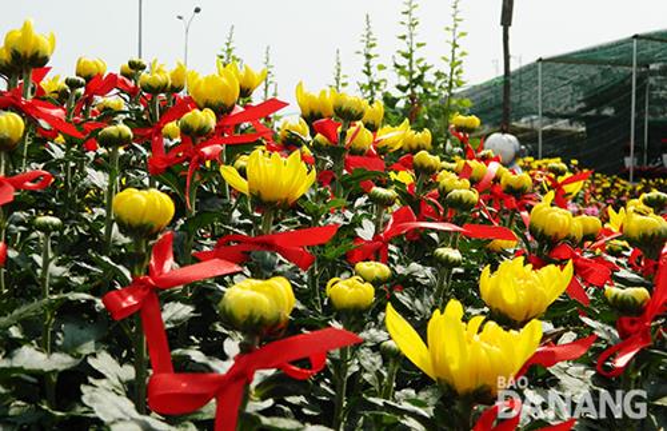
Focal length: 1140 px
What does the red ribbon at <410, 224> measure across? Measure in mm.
Probably around 19 millimetres.
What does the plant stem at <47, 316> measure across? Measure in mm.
Probably around 5 millimetres.
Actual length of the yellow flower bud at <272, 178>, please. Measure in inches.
Maybe 2.5 inches.
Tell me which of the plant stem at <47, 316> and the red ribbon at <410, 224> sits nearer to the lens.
That would be the plant stem.
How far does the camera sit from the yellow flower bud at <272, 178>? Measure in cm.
Approximately 80.4 centimetres.
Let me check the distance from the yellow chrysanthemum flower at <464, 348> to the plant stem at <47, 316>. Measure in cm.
Somewhere around 28.2 centimetres.
